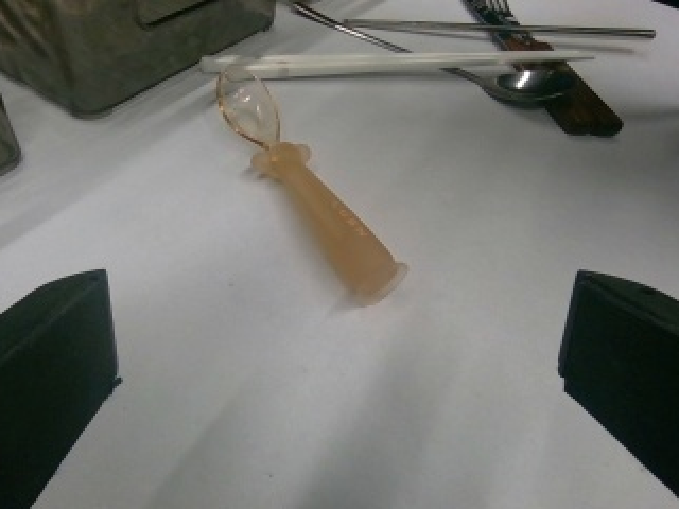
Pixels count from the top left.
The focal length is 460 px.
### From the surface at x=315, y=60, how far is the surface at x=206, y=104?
Around 7.0 cm

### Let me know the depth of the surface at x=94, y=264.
Around 15.2 cm

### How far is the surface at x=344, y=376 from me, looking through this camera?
Around 14.7 cm

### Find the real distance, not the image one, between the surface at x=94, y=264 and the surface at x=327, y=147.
Around 11.8 cm

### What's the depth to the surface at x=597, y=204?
Around 23.7 cm

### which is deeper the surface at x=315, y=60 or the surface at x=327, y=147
The surface at x=315, y=60

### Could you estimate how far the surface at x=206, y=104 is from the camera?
Around 22.2 cm

